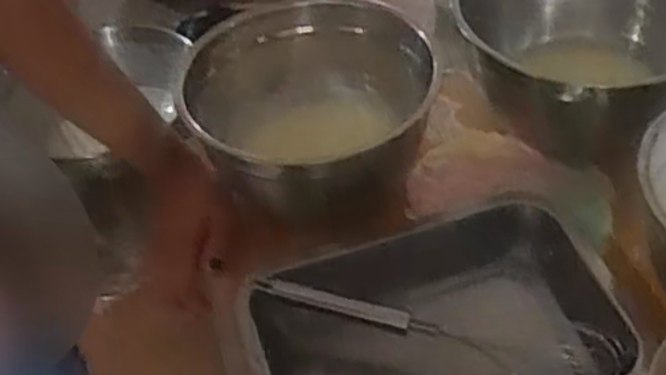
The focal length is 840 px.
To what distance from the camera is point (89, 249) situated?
3.138ft

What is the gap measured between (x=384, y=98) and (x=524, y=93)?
13.3 centimetres

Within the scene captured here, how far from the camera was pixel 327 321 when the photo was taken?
0.619 metres

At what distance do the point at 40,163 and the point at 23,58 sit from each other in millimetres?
293

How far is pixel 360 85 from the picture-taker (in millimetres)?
763

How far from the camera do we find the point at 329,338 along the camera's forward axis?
0.633 metres

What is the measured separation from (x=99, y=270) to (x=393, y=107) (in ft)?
1.341

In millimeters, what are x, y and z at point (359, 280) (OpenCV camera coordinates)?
(21, 73, 657)

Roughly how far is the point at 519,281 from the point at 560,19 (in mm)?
294

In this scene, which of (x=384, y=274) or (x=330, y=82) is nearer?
(x=384, y=274)

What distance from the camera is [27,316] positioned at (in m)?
0.992

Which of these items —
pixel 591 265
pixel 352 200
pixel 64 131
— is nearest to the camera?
pixel 591 265

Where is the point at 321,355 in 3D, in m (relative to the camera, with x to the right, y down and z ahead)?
(-0.009, 0.130, 0.646)

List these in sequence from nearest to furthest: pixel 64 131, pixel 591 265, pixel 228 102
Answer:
pixel 591 265 < pixel 228 102 < pixel 64 131

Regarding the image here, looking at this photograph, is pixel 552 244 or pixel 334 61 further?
pixel 334 61

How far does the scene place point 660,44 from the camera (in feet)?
2.467

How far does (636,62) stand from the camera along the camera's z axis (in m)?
0.768

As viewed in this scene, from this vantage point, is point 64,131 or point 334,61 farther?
point 64,131

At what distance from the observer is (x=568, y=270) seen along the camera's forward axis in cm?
65.8

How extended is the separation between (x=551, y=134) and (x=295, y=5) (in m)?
0.252

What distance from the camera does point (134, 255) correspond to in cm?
93.3

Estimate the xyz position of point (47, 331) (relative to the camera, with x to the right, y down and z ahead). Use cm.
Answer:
(-33.9, 17.1, 100.6)

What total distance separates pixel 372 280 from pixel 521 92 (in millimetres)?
197
